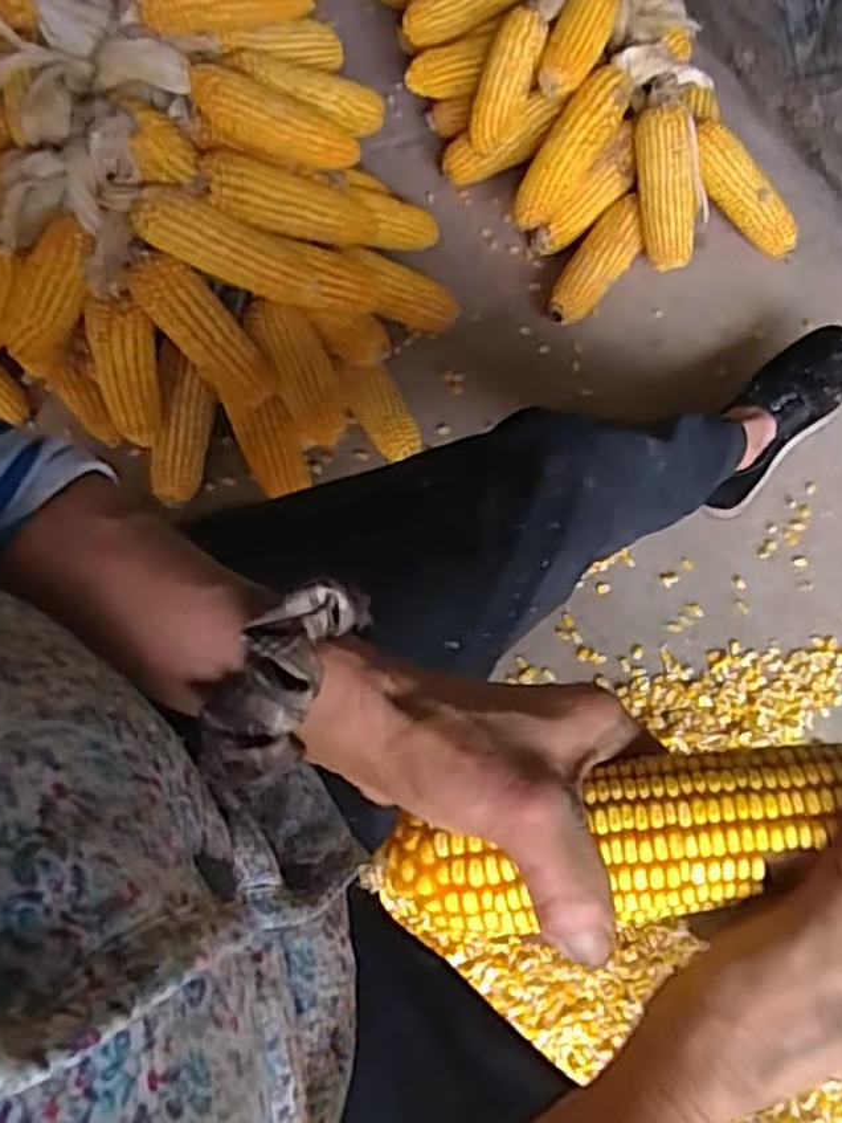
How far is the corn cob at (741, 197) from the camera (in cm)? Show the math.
Edges: (696, 122), (791, 252)
Actual size: about 18.4 cm
Size in the image = sqrt((791 - 696)^2 + (252 - 122)^2) = 161 px
Focal length: about 870 px
Depth = focal length * actual size / size in the image = 870 * 18.4 / 161 = 99.4 cm
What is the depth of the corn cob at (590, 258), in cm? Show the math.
Edges: (638, 198), (550, 316)
Actual size: about 16.9 cm
Size in the image = sqrt((638 - 550)^2 + (316 - 198)^2) = 147 px
Depth = focal length * actual size / size in the image = 870 * 16.9 / 147 = 100.0 cm
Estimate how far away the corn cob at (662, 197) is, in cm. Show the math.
Edges: (662, 104), (671, 270)
Actual size: about 18.8 cm
Size in the image = sqrt((671 - 662)^2 + (270 - 104)^2) = 166 px
Depth = focal length * actual size / size in the image = 870 * 18.8 / 166 = 98.5 cm
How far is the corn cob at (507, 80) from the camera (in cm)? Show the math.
Edges: (529, 3), (483, 154)
Actual size: about 17.5 cm
Size in the image = sqrt((529 - 483)^2 + (154 - 3)^2) = 158 px
Depth = focal length * actual size / size in the image = 870 * 17.5 / 158 = 96.4 cm
